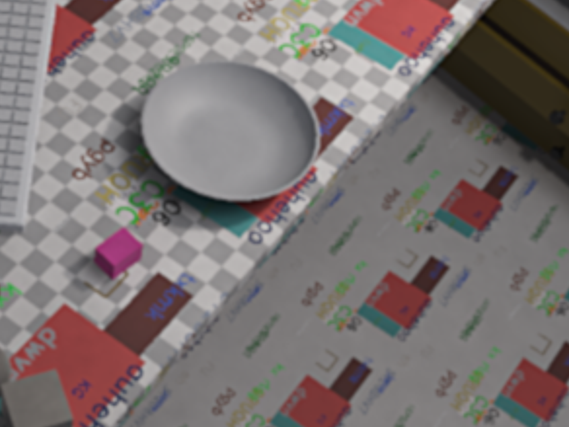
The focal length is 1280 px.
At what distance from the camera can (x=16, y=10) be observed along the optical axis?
136.6 cm

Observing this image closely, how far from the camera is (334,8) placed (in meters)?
1.470

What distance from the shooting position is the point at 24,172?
4.094ft

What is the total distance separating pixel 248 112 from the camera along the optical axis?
1.354 m

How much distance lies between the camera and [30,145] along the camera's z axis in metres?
1.268

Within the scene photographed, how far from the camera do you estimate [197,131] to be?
4.356 feet

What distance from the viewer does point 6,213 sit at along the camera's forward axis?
47.76 inches
